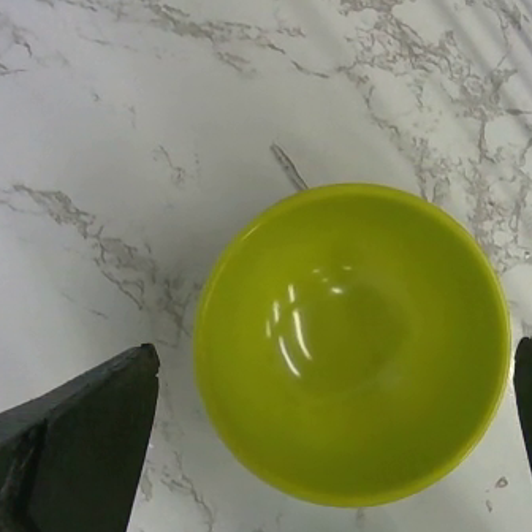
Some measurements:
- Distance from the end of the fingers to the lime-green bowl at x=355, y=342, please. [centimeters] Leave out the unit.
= 11.2
